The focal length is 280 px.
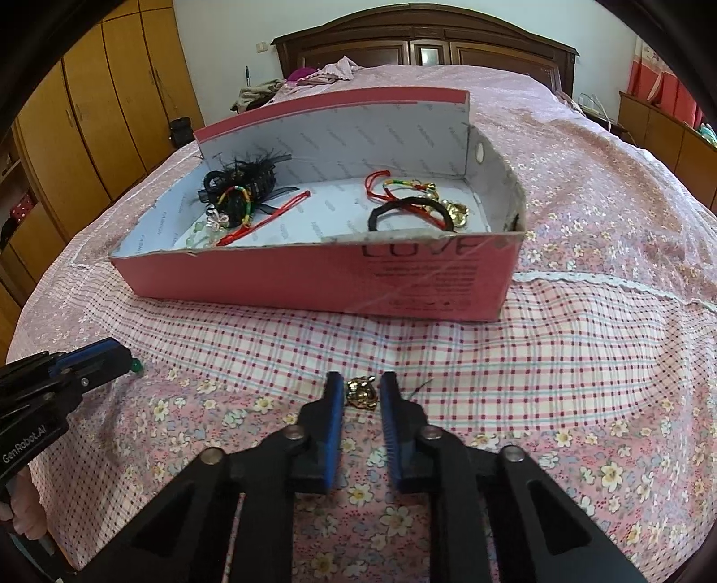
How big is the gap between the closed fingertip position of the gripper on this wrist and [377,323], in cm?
3.2

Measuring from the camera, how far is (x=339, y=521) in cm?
7.7

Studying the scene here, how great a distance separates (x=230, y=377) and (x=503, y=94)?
3.660 ft

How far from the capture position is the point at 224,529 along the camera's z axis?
1.90 inches

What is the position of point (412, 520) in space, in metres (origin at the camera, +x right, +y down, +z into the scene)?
(0.018, 0.072, 0.074)

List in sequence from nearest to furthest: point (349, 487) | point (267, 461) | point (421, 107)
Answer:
point (267, 461)
point (349, 487)
point (421, 107)

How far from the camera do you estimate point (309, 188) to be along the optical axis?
0.779ft

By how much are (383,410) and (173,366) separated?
0.402ft

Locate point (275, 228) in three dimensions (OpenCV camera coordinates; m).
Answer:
(-0.064, -0.063, 0.196)

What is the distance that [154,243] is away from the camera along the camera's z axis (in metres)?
0.196

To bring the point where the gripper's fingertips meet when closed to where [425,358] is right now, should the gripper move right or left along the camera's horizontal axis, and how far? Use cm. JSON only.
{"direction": "right", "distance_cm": 2.8}

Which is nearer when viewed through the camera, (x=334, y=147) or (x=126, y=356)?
(x=126, y=356)

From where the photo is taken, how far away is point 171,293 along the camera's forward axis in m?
0.157

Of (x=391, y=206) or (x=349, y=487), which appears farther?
(x=391, y=206)

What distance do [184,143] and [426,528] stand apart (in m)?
2.488

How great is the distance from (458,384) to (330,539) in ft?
0.262

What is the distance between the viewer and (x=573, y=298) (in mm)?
118

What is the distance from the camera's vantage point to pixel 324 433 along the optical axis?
80 millimetres

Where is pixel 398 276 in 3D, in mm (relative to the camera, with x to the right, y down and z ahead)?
(15, -14, 109)

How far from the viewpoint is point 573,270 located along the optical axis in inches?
5.16

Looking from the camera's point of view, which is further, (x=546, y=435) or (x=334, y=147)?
(x=334, y=147)

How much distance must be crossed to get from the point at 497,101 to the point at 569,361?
80.9 centimetres

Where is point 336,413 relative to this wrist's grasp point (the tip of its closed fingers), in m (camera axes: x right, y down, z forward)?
(-0.009, -0.001, -0.038)

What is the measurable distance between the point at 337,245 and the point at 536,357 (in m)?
0.099

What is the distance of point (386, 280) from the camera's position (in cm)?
11.1

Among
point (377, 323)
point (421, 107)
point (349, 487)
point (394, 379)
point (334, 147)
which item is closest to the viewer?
point (349, 487)

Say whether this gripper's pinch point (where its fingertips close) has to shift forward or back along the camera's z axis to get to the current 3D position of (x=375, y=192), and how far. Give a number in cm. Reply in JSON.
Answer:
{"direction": "forward", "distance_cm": 8.2}
